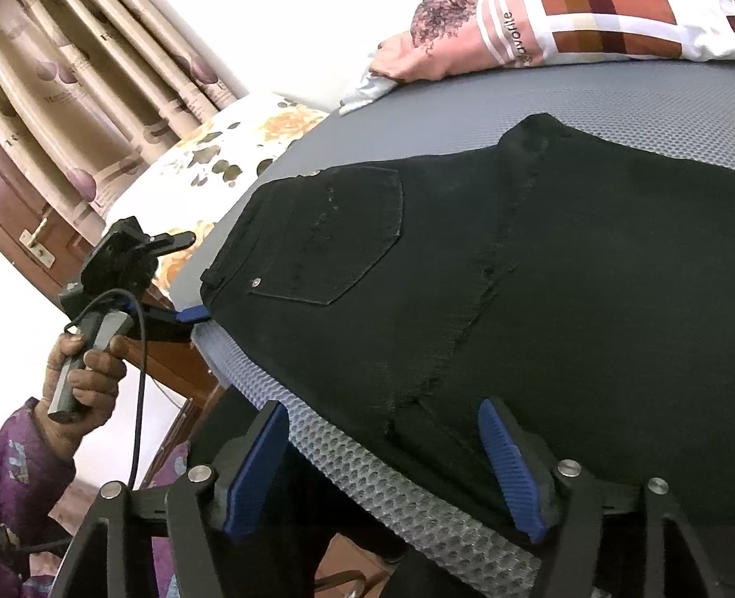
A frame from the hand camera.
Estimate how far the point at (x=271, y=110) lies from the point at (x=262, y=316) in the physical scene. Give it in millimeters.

750 mm

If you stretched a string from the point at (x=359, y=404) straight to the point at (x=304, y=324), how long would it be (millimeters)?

73 mm

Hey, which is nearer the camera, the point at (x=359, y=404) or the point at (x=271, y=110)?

the point at (x=359, y=404)

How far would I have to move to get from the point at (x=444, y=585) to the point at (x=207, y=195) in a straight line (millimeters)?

738 mm

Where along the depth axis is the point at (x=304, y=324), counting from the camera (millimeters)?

200 mm

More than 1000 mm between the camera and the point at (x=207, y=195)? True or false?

false

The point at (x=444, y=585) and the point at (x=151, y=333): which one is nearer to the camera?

the point at (x=444, y=585)

